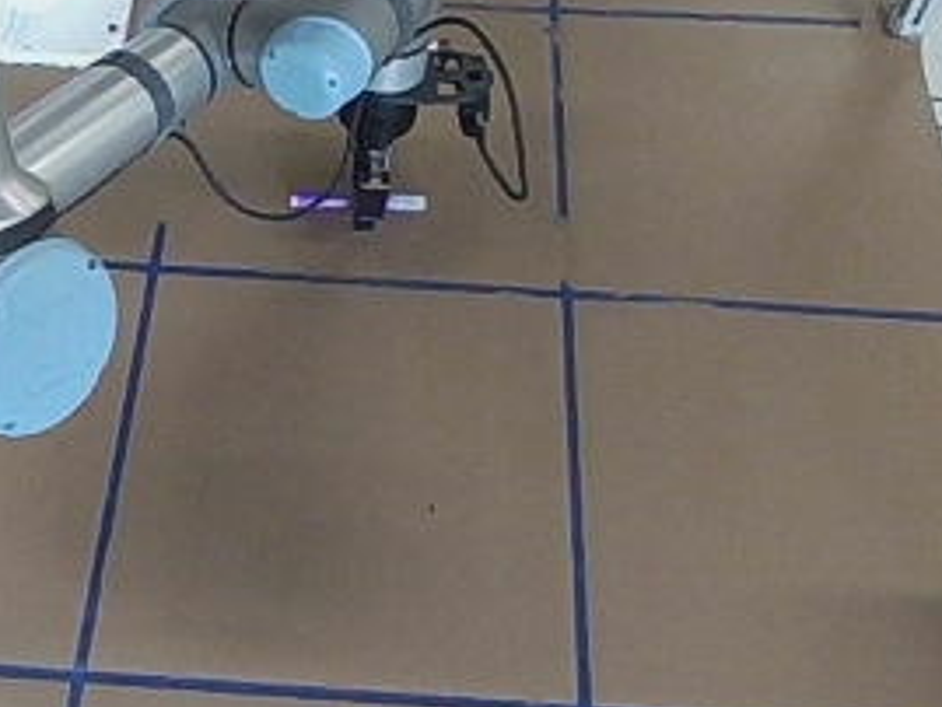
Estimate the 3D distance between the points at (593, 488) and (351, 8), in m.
0.46
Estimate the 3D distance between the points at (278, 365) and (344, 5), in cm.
35.0
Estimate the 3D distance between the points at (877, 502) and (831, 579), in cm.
8.9
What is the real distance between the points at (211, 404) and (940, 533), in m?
0.64
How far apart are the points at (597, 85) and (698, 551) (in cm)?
54.5
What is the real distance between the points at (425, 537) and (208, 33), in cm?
45.5
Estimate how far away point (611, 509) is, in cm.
110.6
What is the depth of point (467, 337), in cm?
121.0
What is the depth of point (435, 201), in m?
1.30
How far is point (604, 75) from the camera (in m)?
1.41
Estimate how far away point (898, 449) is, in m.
1.14
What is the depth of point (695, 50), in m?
1.44
